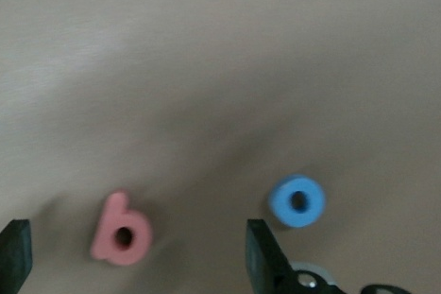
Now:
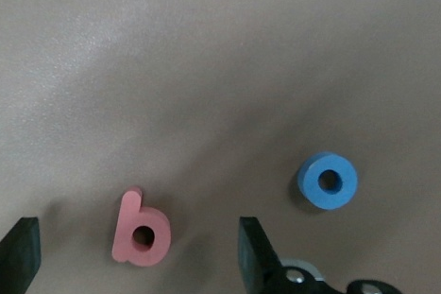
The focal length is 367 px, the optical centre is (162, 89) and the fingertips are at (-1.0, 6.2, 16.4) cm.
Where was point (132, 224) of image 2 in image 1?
[115, 224]
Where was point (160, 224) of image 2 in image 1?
[142, 226]
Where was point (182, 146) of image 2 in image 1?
[170, 155]
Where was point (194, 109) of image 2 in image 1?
[185, 122]
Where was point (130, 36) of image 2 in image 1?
[133, 48]
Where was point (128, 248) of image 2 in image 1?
[109, 246]
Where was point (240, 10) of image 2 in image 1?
[236, 37]
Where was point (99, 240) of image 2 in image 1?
[80, 237]
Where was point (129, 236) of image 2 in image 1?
[111, 235]
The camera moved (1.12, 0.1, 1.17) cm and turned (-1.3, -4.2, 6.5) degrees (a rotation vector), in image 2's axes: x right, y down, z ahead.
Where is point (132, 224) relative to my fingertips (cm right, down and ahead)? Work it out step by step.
In image 1: (115, 224)
Lens distortion: small
Corrected for the turn = (115, 224) rotated by (1.3, 4.2, -6.5) degrees = (157, 217)
Parallax in x = 157 - 132 = 25 px
Pixels from centre = 157 - 162 = -5 px
Depth = (focal length * move right - pixels from centre * move ahead) / parallax = (367 * 1.12 - (-5) * 1.17) / 25 = (411.04 - (-5.85)) / 25 = 416.89 / 25 = 16.7 cm
Right of the camera = (x - centre x) * depth / focal length = (132 - 162) * 16.7 / 367 = -1.4 cm
Down from the camera = (y - centre y) * depth / focal length = (224 - 89) * 16.7 / 367 = 6.1 cm
From the fingertips = (right, down, depth) - fingertips = (-1.4, 6.1, 16.7) - (-1.0, 6.2, 16.4) = (-0.4, -0.1, 0.3) cm
Would closing now pinch that exact spot? yes
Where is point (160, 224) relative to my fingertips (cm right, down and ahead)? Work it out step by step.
In image 1: (142, 226)
Lens distortion: small
Corrected for the turn = (142, 226) rotated by (1.3, 4.2, -6.5) degrees = (184, 216)
Parallax in x = 184 - 160 = 24 px
Pixels from centre = 184 - 162 = 22 px
Depth = (focal length * move right - pixels from centre * move ahead) / parallax = (367 * 1.12 - 22 * 1.17) / 24 = (411.04 - 25.74) / 24 = 385.3 / 24 = 16.1 cm
Right of the camera = (x - centre x) * depth / focal length = (160 - 162) * 16.1 / 367 = -0.1 cm
Down from the camera = (y - centre y) * depth / focal length = (224 - 89) * 16.1 / 367 = 5.9 cm
From the fingertips = (right, down, depth) - fingertips = (-0.1, 5.9, 16.1) - (-1.0, 6.2, 16.4) = (0.9, -0.3, -0.3) cm
Would closing now pinch that exact spot? yes
